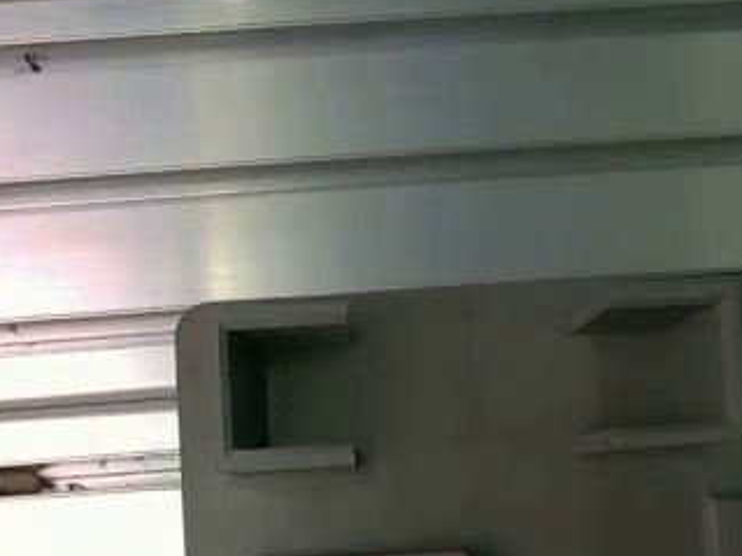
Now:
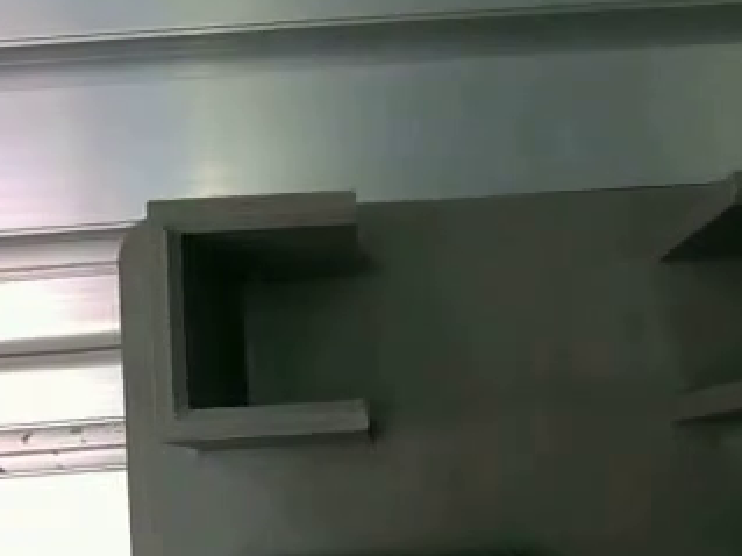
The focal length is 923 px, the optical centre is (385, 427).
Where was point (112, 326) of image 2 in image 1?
[165, 383]
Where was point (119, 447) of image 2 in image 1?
[172, 472]
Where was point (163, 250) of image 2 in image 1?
[215, 340]
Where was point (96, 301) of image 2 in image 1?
[153, 364]
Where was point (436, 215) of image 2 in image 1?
[404, 301]
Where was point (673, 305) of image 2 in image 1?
[578, 367]
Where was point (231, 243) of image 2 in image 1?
[258, 333]
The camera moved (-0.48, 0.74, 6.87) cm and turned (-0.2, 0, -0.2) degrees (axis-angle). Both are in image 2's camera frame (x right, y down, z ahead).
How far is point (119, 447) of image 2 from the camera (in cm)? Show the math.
In image 1: (172, 472)
Lens distortion: small
Corrected for the turn = (172, 472) rotated by (0.2, 0, 0.2) degrees = (172, 468)
Parallax in x = 172 − 119 = 53 px
Pixels from centre = 172 − 385 = -213 px
Depth = (focal length × move right − pixels from centre × move ahead) / parallax = (923 × (-0.48) − (-213) × 6.87) / 53 = (-443.04 − (-1463.31)) / 53 = 1020.27 / 53 = 19.3 cm
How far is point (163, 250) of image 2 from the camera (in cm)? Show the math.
In image 1: (215, 340)
Lens distortion: small
Corrected for the turn = (215, 340) rotated by (0.2, 0, 0.2) degrees = (215, 336)
Parallax in y = 336 − 250 = 86 px
Pixels from centre = 336 − 427 = -91 px
Depth = (focal length × move down − pixels from centre × move ahead) / parallax = (923 × 0.74 − (-91) × 6.87) / 86 = (683.02 − (-625.17)) / 86 = 1308.19 / 86 = 15.2 cm
